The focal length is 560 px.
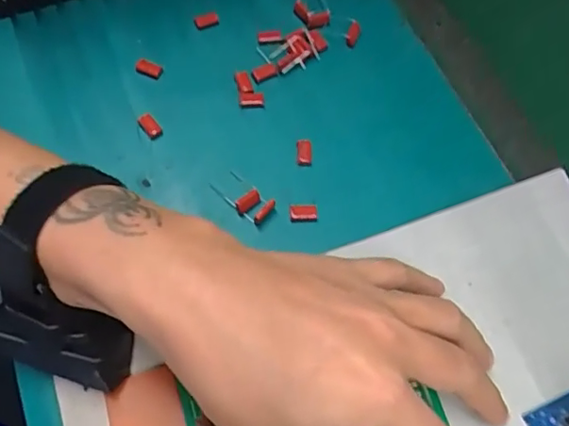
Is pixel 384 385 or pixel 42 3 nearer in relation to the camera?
pixel 384 385

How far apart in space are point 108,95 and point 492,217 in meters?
0.24

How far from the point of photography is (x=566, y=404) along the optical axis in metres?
0.29

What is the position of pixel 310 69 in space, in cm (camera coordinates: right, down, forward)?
(1.8, -9.6, 37.8)

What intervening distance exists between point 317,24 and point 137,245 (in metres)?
0.24

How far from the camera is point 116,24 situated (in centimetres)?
38.0

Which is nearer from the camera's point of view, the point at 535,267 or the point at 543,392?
the point at 543,392

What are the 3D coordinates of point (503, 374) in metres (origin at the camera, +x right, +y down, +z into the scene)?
(0.115, 0.085, 0.295)

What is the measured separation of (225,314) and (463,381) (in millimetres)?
115

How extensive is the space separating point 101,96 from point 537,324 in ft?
0.94

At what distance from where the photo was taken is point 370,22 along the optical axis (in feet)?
1.30

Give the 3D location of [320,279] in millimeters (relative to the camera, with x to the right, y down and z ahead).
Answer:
(15, 27, 233)

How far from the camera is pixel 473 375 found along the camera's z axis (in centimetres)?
24.8

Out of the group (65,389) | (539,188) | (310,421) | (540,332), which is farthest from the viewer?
(539,188)

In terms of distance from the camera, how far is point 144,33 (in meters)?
0.38

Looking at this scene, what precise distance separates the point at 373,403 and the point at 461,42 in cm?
27.7

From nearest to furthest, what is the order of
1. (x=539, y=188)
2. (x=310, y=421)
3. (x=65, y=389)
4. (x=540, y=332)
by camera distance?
(x=310, y=421) < (x=65, y=389) < (x=540, y=332) < (x=539, y=188)

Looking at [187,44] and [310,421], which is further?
[187,44]

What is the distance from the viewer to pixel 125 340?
0.27m

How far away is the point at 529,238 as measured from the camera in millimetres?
331

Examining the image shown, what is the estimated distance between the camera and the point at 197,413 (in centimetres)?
27.3

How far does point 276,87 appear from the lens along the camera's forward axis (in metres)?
0.37
